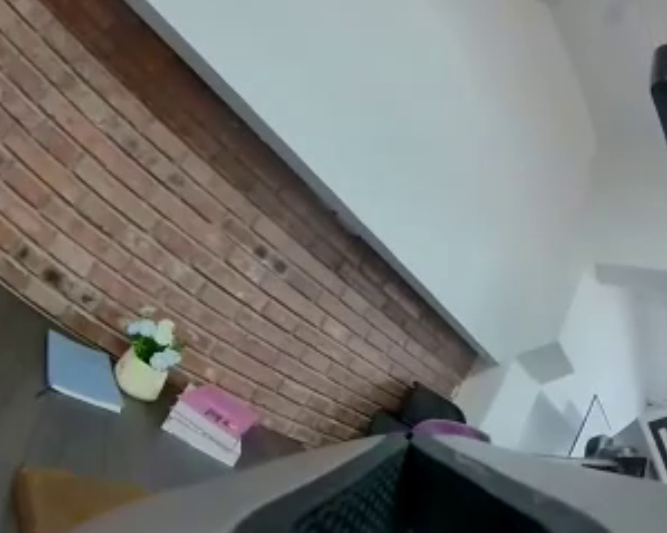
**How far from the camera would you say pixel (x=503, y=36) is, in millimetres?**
1163

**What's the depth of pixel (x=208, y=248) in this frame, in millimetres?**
891

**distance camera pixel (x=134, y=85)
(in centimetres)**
73.9

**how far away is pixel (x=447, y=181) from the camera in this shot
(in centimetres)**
108.8

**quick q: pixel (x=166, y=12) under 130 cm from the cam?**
yes

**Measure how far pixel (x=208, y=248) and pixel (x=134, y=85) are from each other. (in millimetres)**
447

